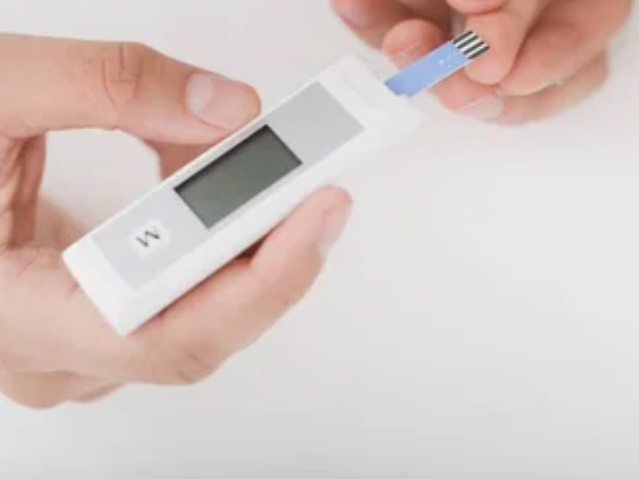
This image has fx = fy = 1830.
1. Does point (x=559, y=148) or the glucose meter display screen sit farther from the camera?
Point (x=559, y=148)
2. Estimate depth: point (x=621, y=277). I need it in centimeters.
Around 55.2cm
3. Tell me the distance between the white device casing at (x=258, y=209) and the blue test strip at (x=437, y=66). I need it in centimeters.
Around 6.4cm
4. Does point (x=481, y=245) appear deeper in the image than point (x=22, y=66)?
Yep
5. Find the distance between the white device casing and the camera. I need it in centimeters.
Around 44.2cm
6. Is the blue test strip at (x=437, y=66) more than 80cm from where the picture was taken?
Nope
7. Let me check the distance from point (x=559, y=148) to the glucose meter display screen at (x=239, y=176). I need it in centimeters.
Around 15.8cm
